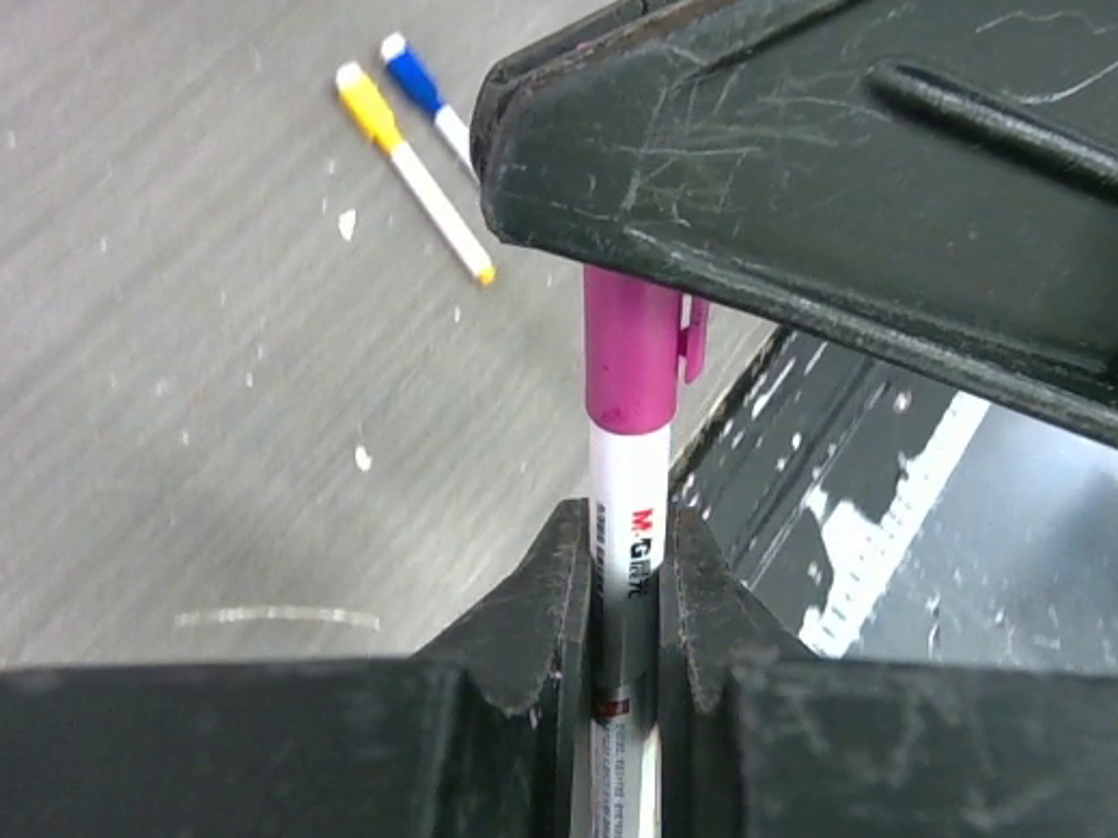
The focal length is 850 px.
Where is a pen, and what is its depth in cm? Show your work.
Location: (360, 95)
Opposite edges: (341, 67), (486, 283)
Size in pixels = sqrt((486 - 341)**2 + (283 - 67)**2) = 260 px
Physical size ~ 11.5 cm
Depth = focal length * physical size / size in pixels = 850 * 11.5 / 260 = 37.6 cm
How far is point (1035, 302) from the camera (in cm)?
8.6
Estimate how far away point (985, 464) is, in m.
0.505
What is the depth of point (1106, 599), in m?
0.529
